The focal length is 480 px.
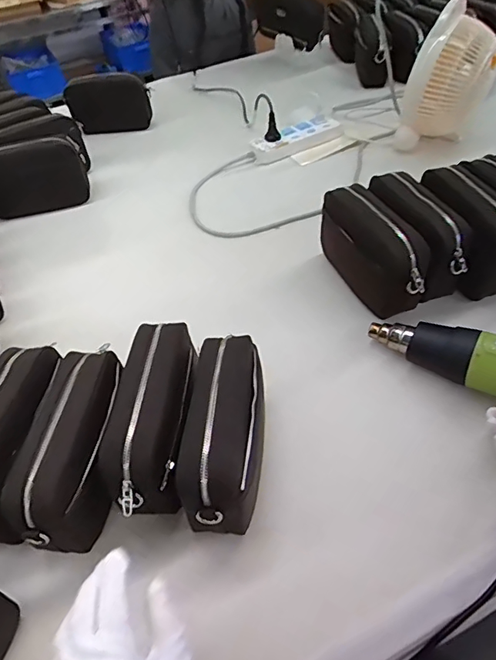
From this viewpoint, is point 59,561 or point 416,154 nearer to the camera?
point 59,561

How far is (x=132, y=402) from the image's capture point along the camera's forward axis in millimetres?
473

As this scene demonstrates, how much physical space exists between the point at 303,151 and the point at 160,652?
89.2 centimetres

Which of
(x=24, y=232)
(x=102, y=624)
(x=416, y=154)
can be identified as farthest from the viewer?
(x=416, y=154)

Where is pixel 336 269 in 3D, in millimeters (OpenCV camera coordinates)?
(134, -92, 730)

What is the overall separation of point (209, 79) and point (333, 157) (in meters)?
0.489

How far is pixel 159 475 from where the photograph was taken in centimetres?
45.3

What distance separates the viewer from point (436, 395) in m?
0.599

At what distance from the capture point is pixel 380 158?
100.7cm

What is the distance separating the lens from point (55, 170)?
87.2 centimetres

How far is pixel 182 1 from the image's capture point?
48.66 inches

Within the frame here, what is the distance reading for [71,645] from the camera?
34.0 cm

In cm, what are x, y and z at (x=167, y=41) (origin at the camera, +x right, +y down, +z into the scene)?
(-22.2, -79.6, 132.2)

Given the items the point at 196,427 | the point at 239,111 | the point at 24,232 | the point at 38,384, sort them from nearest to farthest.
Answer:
1. the point at 196,427
2. the point at 38,384
3. the point at 24,232
4. the point at 239,111

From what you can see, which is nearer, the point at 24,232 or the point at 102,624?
the point at 102,624

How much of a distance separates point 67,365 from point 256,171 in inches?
24.79

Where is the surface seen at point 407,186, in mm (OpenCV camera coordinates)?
(223, -202, 674)

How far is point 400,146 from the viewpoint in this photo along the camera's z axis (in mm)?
975

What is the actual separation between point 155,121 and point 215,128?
139 mm

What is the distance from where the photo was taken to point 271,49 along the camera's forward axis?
1281 mm

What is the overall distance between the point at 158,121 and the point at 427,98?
580mm

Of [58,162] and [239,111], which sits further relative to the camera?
[239,111]

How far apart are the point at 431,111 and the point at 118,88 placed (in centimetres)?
65.2
